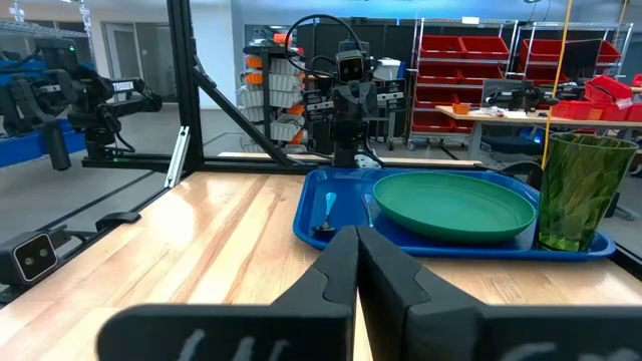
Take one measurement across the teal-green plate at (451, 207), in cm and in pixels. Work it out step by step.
True size: about 22.9 cm
Opposite edges: (376, 197), (532, 219)
Size in pixels = sqrt((532 - 376)^2 + (219 - 197)^2) = 158 px
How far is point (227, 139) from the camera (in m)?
3.492
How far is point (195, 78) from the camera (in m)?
0.681
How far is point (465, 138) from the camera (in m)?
4.070
